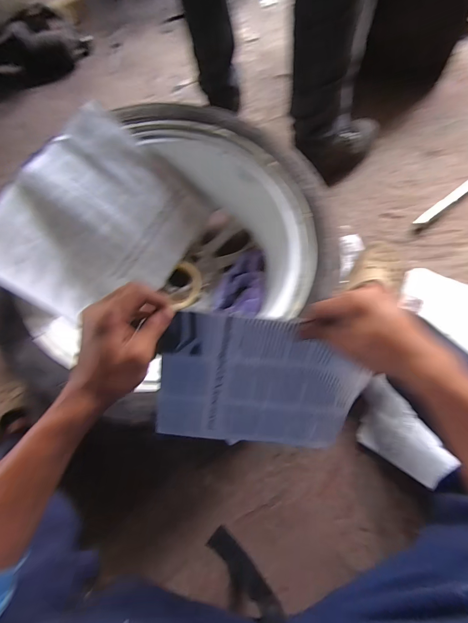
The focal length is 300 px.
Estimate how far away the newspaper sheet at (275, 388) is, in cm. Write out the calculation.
Edges: (162, 356), (370, 378)
Physical size ~ 23.3 cm
Size in pixels = sqrt((370 - 162)**2 + (378 - 356)**2) = 209 px
Depth = focal length * physical size / size in pixels = 300 * 23.3 / 209 = 33.4 cm
